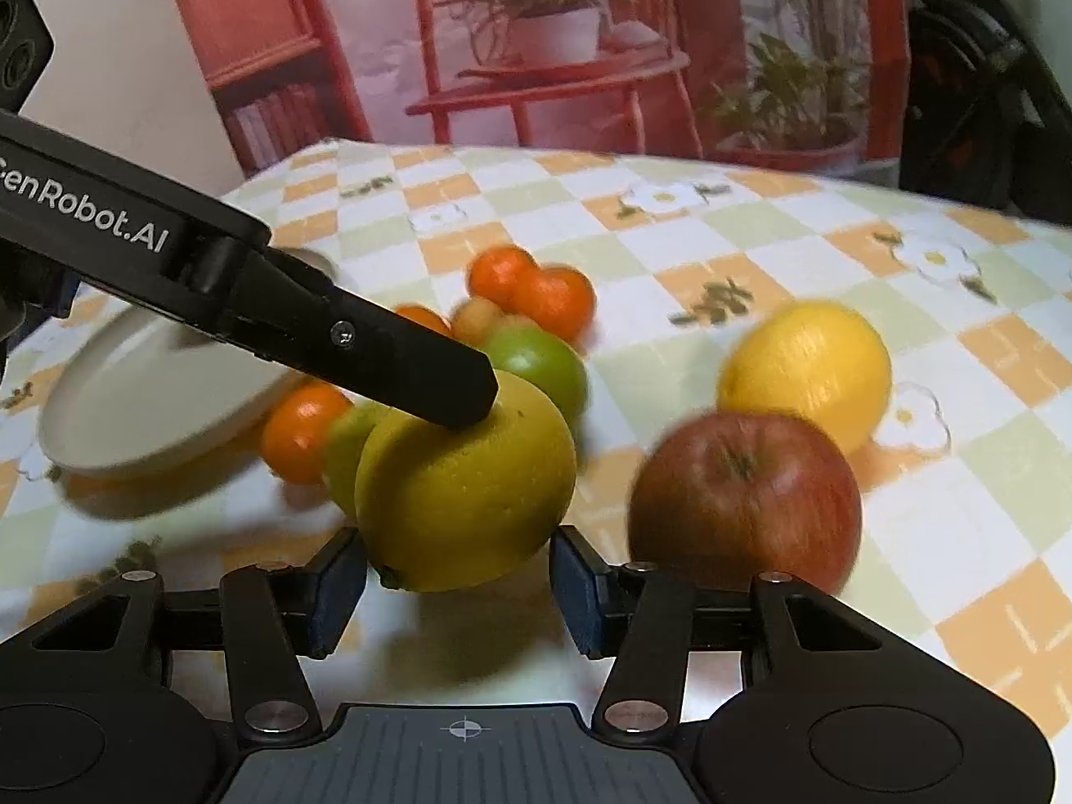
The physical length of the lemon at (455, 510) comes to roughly 5.2 centimeters.
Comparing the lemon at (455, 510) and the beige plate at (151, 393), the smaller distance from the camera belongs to the lemon.
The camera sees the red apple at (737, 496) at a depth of 13.0 centimeters.
